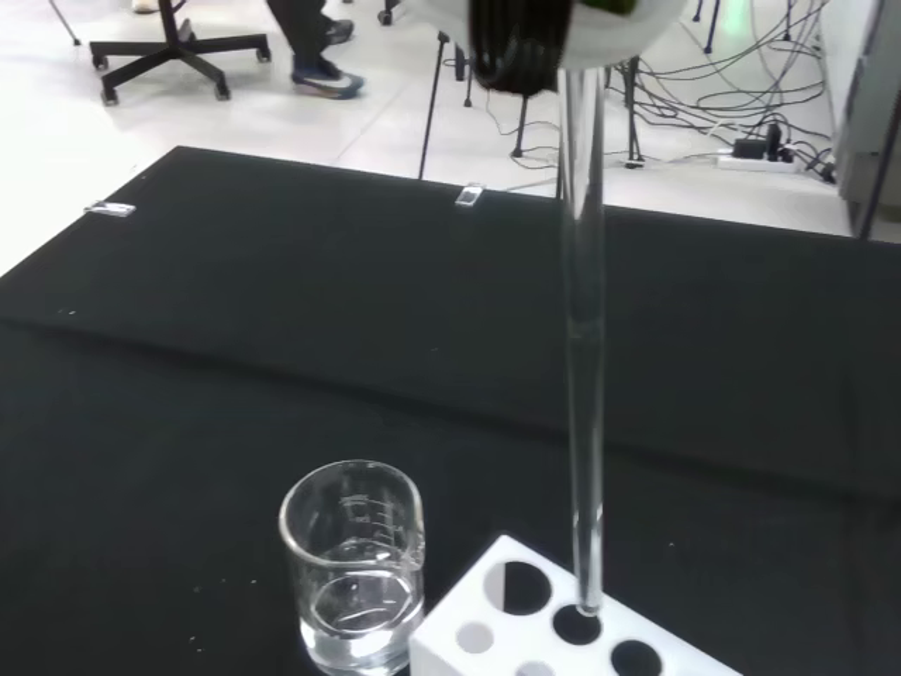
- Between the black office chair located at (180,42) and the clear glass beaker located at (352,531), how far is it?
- roughly 2.864 m
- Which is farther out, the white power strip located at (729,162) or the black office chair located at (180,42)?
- the black office chair
